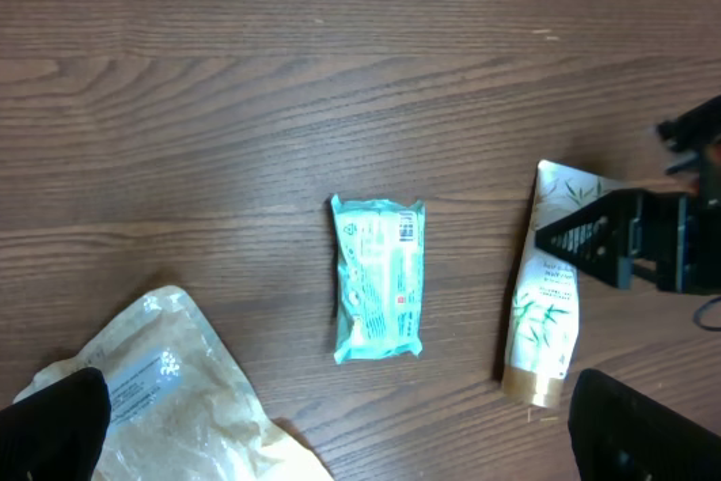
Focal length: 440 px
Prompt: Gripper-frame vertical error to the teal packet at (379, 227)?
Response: 7.4 cm down

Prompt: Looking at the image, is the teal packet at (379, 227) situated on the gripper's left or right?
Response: right

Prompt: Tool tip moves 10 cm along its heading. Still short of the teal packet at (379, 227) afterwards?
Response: yes

